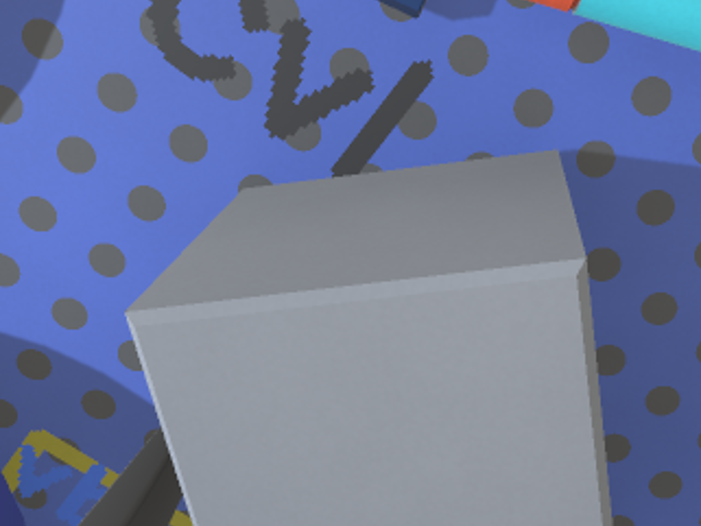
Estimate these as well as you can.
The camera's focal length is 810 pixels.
Please tell me the depth of point [129, 217] as seen from the camera. (Unit: centimeters) -> 14.0
Please tell me the depth of the block seen at [398, 457] as seen from the camera. (Unit: centimeters) -> 9.4
Please tell me the depth of point [70, 173] as seen from the camera. (Unit: centimeters) -> 13.9
